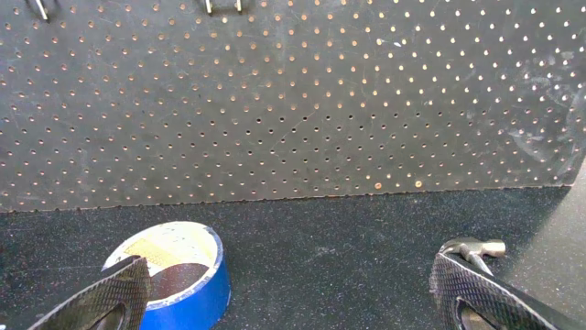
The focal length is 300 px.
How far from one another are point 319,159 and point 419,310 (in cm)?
18.0

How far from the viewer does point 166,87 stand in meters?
0.315

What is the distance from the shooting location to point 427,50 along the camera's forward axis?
297mm

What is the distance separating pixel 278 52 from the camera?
11.66 inches

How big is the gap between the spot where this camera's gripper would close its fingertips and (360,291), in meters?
0.187

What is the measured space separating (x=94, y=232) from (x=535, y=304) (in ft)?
1.276

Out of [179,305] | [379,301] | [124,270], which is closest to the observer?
[124,270]

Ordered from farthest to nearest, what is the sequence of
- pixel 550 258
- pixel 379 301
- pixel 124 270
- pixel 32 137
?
pixel 32 137, pixel 550 258, pixel 379 301, pixel 124 270

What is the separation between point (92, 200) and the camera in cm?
37.3

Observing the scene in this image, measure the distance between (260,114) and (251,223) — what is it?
0.402 feet

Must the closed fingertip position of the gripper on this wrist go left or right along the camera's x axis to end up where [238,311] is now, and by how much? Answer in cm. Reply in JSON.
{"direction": "left", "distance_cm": 4.4}

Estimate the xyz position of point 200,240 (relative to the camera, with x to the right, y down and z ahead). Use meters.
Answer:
(-0.084, 0.067, 0.277)

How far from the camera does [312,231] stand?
32.6 cm

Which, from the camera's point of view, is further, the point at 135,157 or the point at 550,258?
the point at 135,157

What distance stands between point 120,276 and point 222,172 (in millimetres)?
281

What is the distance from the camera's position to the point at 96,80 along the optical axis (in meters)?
0.311

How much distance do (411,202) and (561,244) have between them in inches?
5.65

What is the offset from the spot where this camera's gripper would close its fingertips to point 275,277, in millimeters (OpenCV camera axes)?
(-15, 70, 177)

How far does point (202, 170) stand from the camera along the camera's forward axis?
1.172 feet

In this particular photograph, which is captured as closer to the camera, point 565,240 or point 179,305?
point 179,305

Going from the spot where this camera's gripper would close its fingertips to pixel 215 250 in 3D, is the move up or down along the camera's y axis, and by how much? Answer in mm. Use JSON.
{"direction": "down", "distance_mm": 40}

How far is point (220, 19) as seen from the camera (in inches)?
11.17

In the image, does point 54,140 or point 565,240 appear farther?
point 54,140

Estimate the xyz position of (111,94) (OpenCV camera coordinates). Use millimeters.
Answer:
(-192, -78, 318)

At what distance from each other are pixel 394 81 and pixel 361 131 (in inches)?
2.44

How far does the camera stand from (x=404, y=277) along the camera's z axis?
270 millimetres

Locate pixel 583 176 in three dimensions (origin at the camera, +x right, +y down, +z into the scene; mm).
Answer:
(381, 11, 389)
